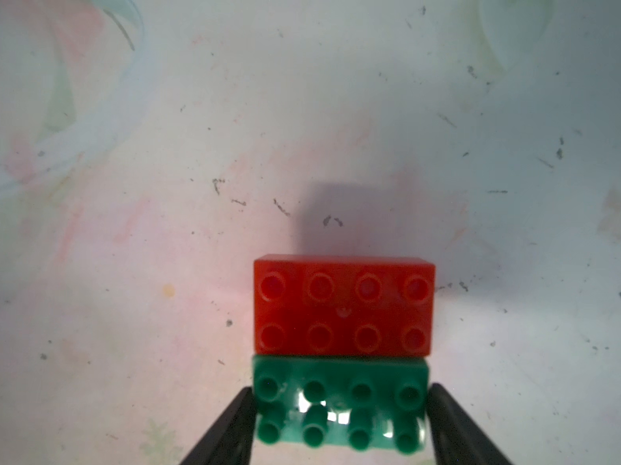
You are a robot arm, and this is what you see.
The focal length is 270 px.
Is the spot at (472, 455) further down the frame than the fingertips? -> yes
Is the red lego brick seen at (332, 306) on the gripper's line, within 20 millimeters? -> no
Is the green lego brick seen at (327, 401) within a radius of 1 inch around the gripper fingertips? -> yes
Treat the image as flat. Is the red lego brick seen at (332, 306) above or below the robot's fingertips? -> above
